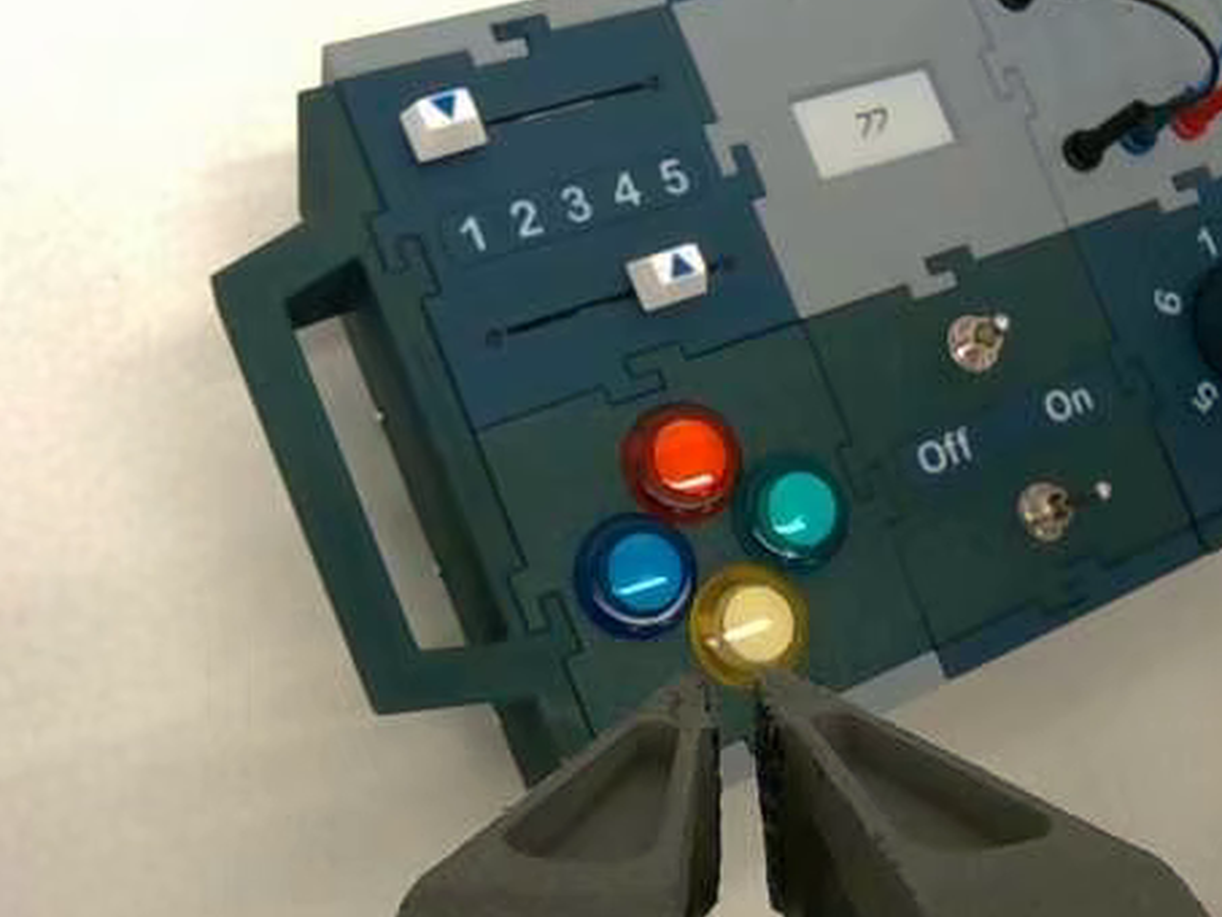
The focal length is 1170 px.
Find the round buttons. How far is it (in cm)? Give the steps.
Location: (689, 459)
Edge pixels: (624, 463), (740, 463)
Apparent span = 740 − 624 = 116 px
Real span ≈ 3.1 cm
Distance = focal length × real span ÷ apparent span = 1170 × 3.1 ÷ 116 = 31.3 cm
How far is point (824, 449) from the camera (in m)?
0.33
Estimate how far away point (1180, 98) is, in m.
0.38
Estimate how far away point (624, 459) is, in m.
0.31
